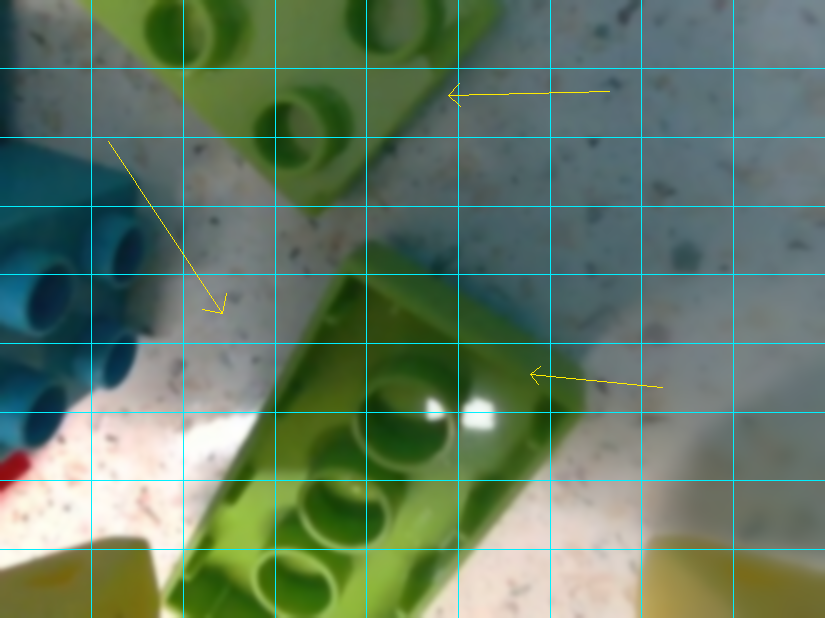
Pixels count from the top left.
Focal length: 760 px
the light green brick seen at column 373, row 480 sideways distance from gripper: Left 0.003 m
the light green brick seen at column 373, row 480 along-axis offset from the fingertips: 0.008 m
